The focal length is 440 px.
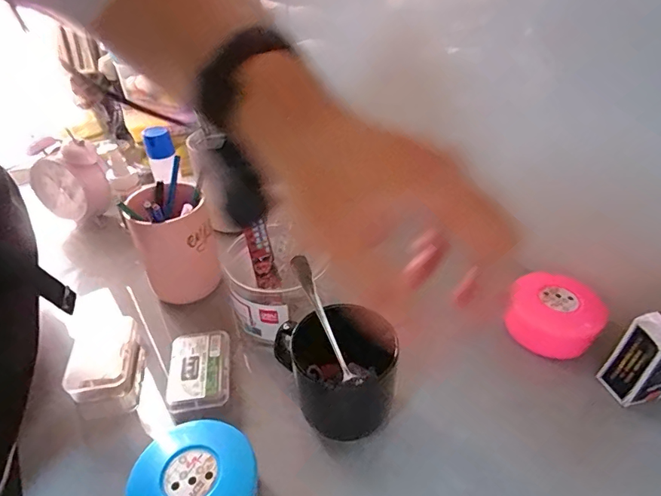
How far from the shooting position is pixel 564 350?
457mm

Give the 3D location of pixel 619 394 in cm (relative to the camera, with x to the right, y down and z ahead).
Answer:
(28.3, 14.3, 42.6)

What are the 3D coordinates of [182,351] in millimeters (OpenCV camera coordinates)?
(-151, 106, 447)

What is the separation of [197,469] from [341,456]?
0.417 ft

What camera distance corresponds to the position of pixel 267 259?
0.50 m

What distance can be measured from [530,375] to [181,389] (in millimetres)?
357

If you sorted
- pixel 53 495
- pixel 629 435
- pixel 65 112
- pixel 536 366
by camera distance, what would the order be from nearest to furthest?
pixel 53 495 → pixel 629 435 → pixel 536 366 → pixel 65 112

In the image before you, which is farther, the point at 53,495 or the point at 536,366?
the point at 536,366

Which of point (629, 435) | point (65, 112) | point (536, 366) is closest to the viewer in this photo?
point (629, 435)

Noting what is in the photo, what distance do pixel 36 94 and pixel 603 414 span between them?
1.10 metres

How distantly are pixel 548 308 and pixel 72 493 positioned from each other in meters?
0.48

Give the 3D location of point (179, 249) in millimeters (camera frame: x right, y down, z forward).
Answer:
(-173, 2, 498)

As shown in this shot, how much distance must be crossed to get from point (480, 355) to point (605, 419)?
126 mm

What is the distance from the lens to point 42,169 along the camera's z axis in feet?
2.07

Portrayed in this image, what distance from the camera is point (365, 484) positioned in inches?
14.89

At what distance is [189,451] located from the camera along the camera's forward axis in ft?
1.15

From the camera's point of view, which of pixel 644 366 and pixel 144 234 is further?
pixel 144 234

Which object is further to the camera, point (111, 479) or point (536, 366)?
point (536, 366)

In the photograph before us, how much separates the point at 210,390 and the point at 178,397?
0.104 ft

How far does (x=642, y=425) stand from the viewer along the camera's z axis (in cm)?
41.5

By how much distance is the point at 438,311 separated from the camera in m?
0.51

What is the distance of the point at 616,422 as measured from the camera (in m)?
0.42

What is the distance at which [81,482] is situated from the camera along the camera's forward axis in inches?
14.99
